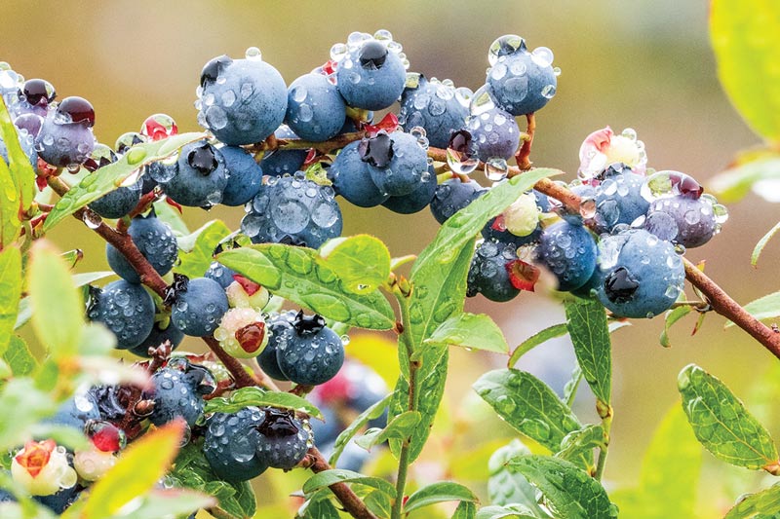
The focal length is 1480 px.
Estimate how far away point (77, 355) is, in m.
0.109
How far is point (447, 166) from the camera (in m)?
0.164
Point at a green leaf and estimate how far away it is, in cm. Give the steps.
Position in the image: (308, 284)
Opposite edges: (224, 251), (394, 323)
Apparent size = √((394 - 224)² + (323 - 251)²) = 185 px
Real size ≈ 1.9 cm
Distance from the camera = focal length · real size / apparent size = 1480 · 1.9 / 185 = 15.2 cm
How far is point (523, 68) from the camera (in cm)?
16.3
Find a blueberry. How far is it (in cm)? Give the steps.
Position in the image: (293, 213)
Opposite edges: (244, 217), (340, 211)
Apparent size = √((340 - 244)² + (217 - 211)²) = 96 px
Real size ≈ 1.0 cm
Distance from the camera = focal length · real size / apparent size = 1480 · 1.0 / 96 = 15.4 cm
